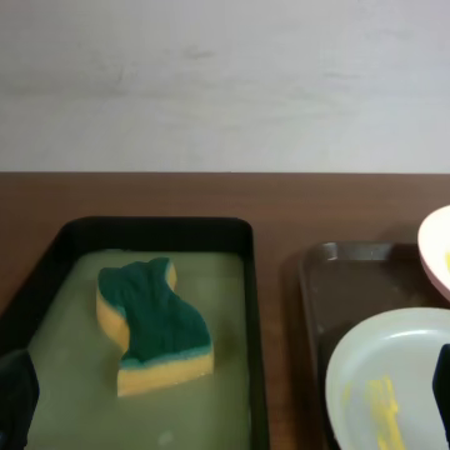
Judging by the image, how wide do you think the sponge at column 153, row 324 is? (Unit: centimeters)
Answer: 7.3 centimeters.
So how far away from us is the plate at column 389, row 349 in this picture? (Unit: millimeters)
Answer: 320 millimeters.
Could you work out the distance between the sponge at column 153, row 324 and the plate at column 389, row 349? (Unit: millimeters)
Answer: 185 millimeters.
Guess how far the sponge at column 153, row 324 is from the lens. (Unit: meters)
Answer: 0.298 meters.
